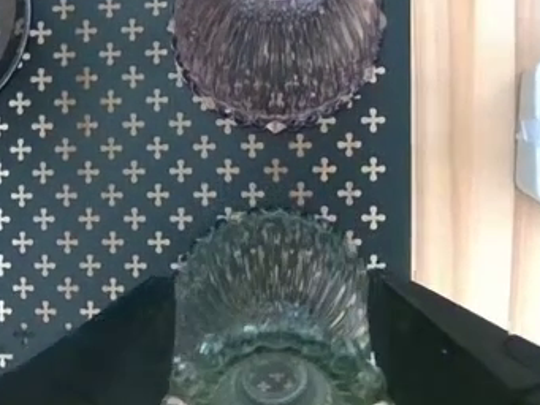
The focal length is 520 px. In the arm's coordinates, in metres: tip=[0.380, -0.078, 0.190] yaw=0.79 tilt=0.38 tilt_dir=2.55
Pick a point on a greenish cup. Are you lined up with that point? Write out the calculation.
Greenish cup: at (271, 331)
Spot straight below the gripper: (276, 292)
Offset right in the picture: about -0.001 m
Offset up in the picture: about -0.003 m
Picture right, in the arm's axes = (cos(yaw), sin(yaw)) = (cos(0.79), sin(0.79)) = (0.704, 0.710)
Picture up, in the arm's axes = (-sin(yaw), cos(yaw)) = (-0.710, 0.704)
Move = offset right * picture right + offset up * picture up = -0.001 * (0.704, 0.710) + (-0.003) * (-0.710, 0.704) = (0.001, -0.003) m
Goal = tip + move = (0.380, -0.078) + (0.001, -0.003) = (0.381, -0.081) m
Length of the move = sqrt(0.001^2 + (-0.003)^2) = 0.003 m
Lined up (within 0.02 m)? 0.003 < 0.02, so yes
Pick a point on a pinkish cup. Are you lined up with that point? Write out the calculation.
Pinkish cup: at (277, 15)
Spot straight below the gripper: (276, 292)
Offset right in the picture: about 0.000 m
Offset up in the picture: about 0.064 m
Picture right, in the arm's axes = (cos(yaw), sin(yaw)) = (cos(0.79), sin(0.79)) = (0.704, 0.710)
Picture up, in the arm's axes = (-sin(yaw), cos(yaw)) = (-0.710, 0.704)
Move = offset right * picture right + offset up * picture up = 0.000 * (0.704, 0.710) + 0.064 * (-0.710, 0.704) = (-0.045, 0.045) m
Goal = tip + move = (0.380, -0.078) + (-0.045, 0.045) = (0.335, -0.033) m
Length of the move = sqrt((-0.045)^2 + 0.045^2) = 0.064 m
Lined up (within 0.02 m)? 0.064 >= 0.02, so no
